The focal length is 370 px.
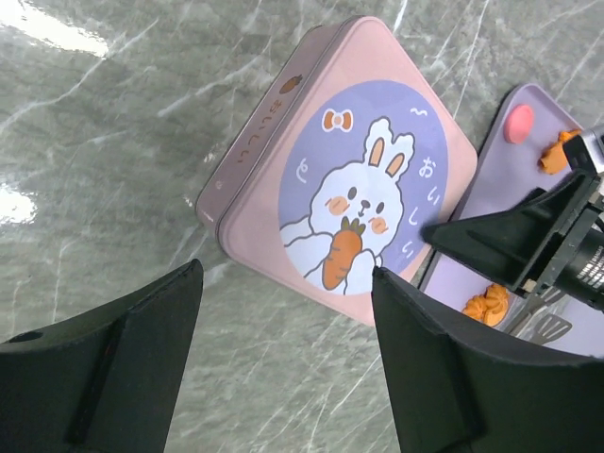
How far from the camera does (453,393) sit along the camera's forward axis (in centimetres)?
7.1

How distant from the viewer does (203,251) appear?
29.5 cm

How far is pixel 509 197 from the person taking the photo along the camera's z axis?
1.550ft

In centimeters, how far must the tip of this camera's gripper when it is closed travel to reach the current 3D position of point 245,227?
8.9

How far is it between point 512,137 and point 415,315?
1.349ft

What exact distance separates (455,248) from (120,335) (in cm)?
27.3

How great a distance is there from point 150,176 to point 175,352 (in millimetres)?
169

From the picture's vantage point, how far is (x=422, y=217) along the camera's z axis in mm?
314

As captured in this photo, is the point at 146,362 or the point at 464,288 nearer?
the point at 146,362

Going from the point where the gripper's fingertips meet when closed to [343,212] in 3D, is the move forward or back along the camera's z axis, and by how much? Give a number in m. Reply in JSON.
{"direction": "forward", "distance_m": 0.120}

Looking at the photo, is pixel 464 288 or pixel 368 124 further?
pixel 464 288

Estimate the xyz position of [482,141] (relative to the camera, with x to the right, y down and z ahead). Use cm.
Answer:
(20.6, -9.9, 41.5)

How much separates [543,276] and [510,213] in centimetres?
5.3

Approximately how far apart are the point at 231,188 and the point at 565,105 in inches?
18.49

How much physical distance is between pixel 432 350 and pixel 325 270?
0.634ft

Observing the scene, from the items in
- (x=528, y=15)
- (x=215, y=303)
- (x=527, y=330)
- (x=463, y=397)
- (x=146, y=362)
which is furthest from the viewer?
(x=527, y=330)

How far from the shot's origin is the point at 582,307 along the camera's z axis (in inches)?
28.61

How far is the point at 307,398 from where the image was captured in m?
0.42

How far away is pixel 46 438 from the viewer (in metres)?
0.06

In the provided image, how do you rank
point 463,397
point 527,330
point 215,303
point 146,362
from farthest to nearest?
point 527,330
point 215,303
point 146,362
point 463,397

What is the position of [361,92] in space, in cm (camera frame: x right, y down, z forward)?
(4.1, -9.1, 24.5)

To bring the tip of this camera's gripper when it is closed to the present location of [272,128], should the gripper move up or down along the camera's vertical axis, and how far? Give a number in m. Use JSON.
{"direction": "up", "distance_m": 0.082}

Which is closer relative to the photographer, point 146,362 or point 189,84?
point 146,362

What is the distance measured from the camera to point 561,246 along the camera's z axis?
0.27 m

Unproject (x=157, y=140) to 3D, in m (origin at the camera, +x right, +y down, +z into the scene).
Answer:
(-0.098, -0.060, 0.250)

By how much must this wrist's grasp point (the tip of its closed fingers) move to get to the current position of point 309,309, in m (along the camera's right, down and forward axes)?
(0.014, 0.063, 0.223)

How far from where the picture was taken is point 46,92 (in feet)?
0.70
